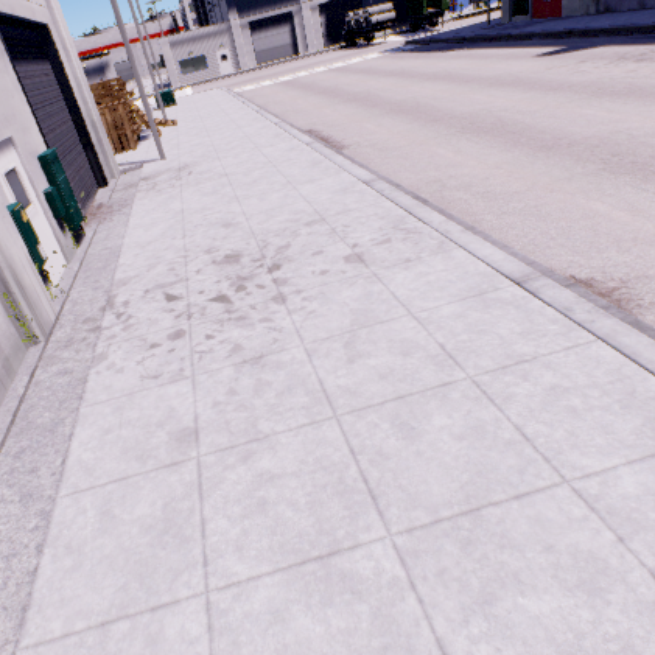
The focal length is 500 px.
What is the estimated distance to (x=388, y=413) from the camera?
4.39 meters

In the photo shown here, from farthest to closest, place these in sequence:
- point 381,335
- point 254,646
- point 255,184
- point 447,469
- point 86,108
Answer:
1. point 86,108
2. point 255,184
3. point 381,335
4. point 447,469
5. point 254,646

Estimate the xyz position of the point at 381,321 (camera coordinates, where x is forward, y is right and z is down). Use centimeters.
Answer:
(565, 57, -8)

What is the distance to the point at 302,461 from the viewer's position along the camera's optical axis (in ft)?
13.3

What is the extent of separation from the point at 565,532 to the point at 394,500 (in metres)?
1.04

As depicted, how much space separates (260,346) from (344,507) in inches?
94.8

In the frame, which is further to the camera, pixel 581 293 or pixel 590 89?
pixel 590 89

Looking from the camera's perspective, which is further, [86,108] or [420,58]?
[420,58]

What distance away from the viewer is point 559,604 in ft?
9.63

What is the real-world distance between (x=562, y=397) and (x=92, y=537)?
12.7ft

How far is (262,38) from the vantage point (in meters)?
54.5

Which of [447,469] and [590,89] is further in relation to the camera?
[590,89]

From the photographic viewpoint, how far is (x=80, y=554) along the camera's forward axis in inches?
140

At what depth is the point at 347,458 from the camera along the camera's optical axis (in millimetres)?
4019

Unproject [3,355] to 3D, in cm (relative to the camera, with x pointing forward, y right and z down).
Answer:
(584, -409, 35)

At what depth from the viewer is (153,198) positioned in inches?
483

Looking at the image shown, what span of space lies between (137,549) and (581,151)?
10.5 metres

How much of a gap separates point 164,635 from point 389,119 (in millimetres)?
16350

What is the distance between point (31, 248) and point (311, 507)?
613 centimetres

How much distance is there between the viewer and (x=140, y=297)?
723cm

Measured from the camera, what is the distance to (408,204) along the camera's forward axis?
28.1 feet

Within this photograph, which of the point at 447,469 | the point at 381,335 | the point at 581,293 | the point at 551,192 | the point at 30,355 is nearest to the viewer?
the point at 447,469

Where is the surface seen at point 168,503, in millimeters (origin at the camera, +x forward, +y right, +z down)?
(3858, -1272, 1387)
